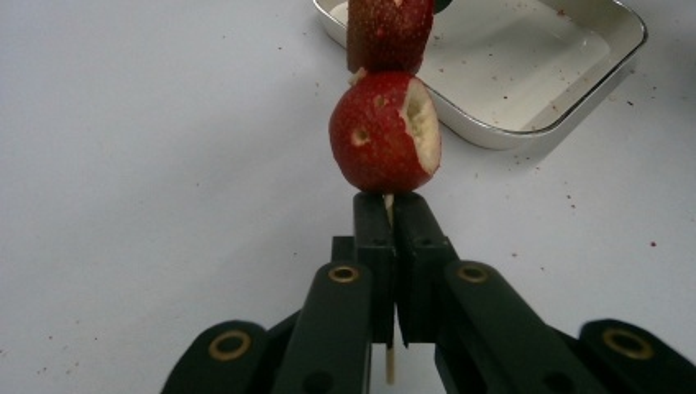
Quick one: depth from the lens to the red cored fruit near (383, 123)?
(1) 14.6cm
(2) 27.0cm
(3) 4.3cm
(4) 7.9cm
(4) 7.9cm
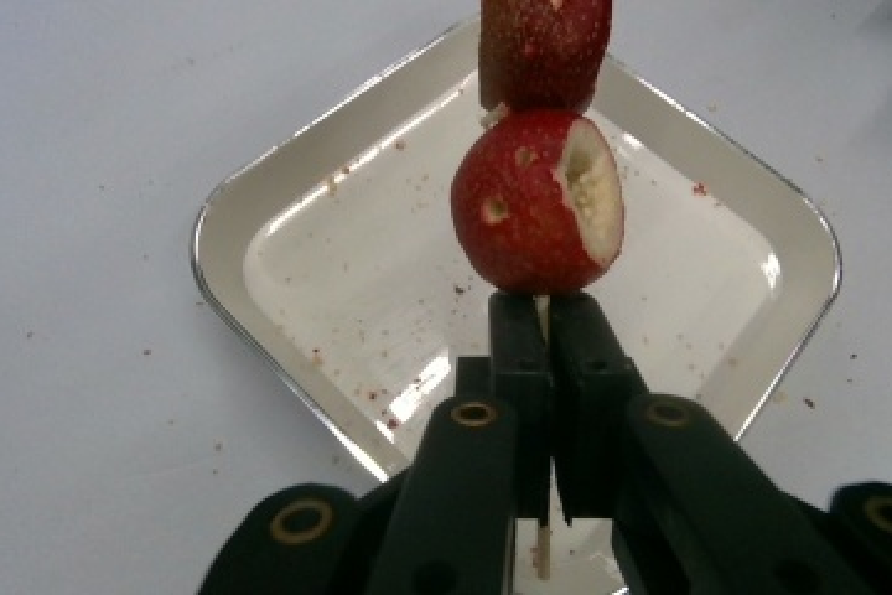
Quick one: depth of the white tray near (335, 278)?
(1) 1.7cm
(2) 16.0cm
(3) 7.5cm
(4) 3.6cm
(2) 16.0cm
